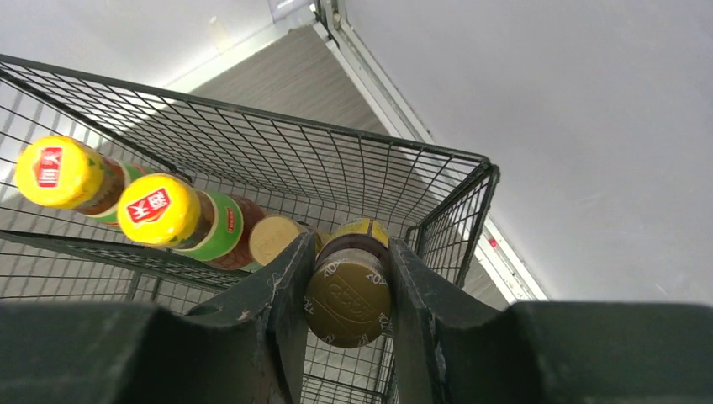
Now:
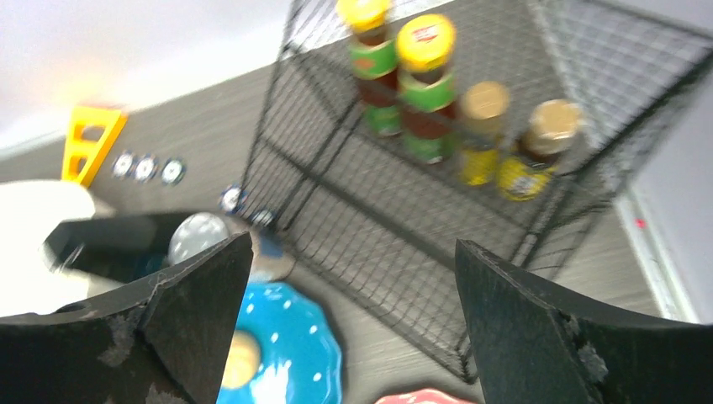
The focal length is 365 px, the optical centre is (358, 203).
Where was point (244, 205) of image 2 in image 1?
hidden
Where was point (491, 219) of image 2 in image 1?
hidden
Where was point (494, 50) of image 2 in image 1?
[305, 105]
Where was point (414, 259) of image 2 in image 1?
hidden
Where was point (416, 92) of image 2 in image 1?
[183, 255]
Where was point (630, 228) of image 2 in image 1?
[487, 255]
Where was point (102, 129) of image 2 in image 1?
out of view
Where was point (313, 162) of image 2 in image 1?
[135, 291]
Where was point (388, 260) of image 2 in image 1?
hidden
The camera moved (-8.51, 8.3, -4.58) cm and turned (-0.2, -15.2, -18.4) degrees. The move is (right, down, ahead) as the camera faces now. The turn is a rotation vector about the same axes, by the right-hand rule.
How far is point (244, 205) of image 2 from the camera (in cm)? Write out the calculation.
Same point in image 1: hidden, so can't triangulate
Depth ≈ 47.8 cm
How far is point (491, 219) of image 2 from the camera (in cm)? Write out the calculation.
Same point in image 1: hidden, so can't triangulate
Depth ≈ 39.9 cm
